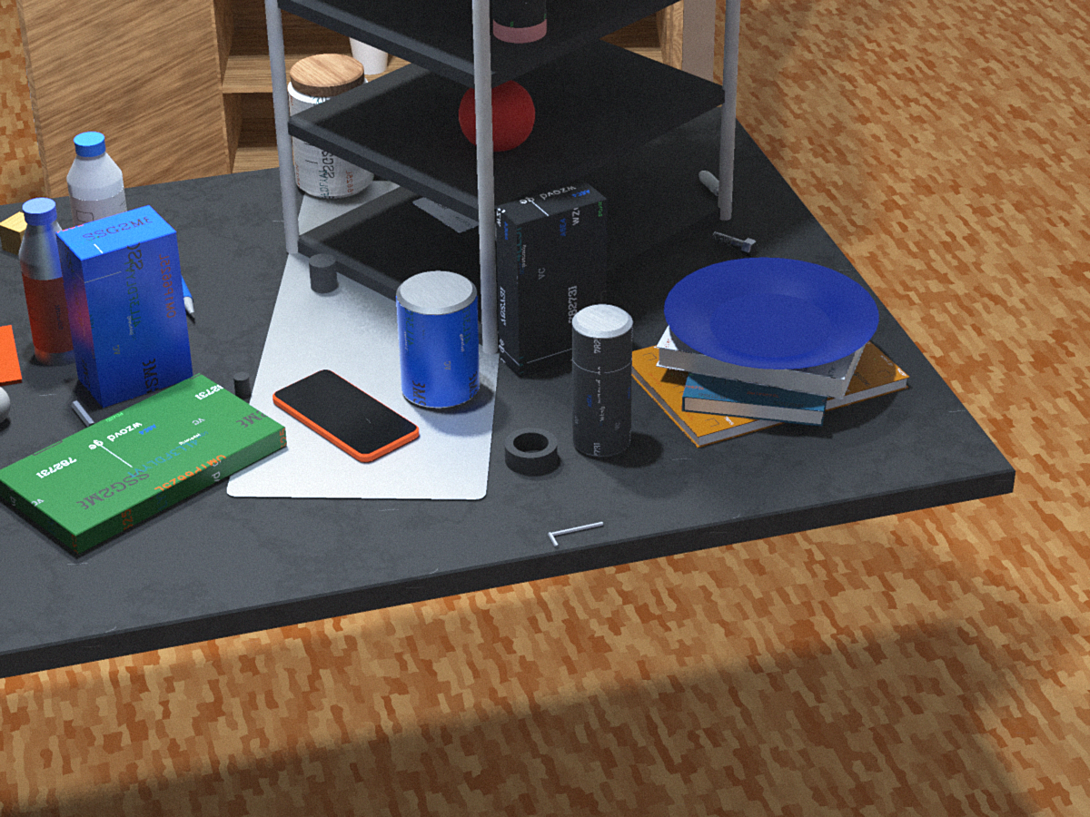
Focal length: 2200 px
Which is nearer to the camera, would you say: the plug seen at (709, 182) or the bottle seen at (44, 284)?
the bottle
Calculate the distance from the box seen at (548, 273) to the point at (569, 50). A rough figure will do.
~0.2 m
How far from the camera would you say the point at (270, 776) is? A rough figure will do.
~2.8 m
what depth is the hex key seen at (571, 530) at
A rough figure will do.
~1.9 m
